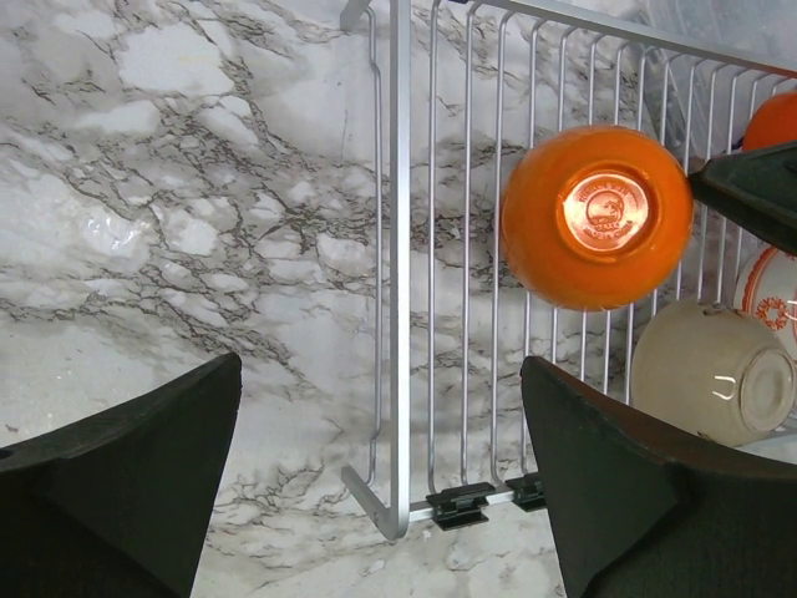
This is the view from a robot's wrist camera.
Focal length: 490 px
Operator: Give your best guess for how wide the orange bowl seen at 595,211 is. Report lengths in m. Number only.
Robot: 0.106
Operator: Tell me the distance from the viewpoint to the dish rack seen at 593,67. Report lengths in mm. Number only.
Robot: 381
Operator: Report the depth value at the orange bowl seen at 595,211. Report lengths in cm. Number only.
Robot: 26.0
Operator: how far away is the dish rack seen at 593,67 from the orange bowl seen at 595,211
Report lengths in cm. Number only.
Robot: 18.8
